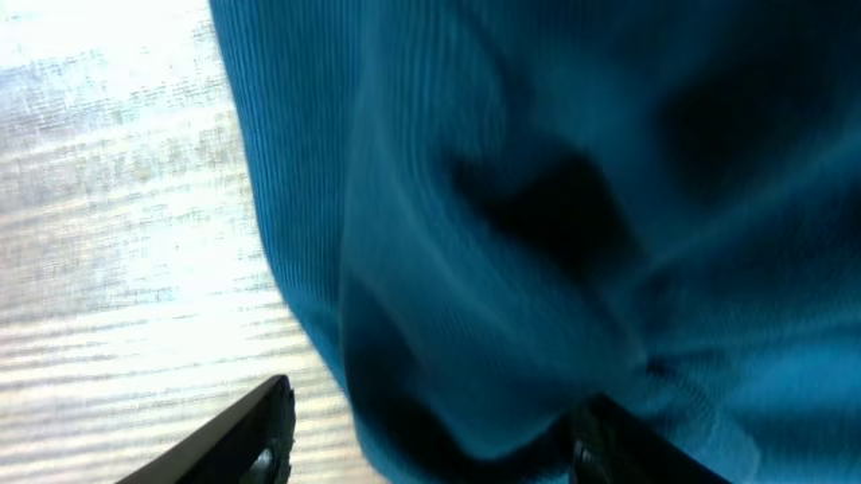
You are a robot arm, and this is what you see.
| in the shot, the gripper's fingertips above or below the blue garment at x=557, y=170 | Below |
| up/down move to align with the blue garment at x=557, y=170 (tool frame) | Up: 4.7 centimetres |
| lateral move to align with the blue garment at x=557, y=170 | Right: 2.6 centimetres |
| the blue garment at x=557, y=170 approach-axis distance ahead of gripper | 1.3 centimetres |
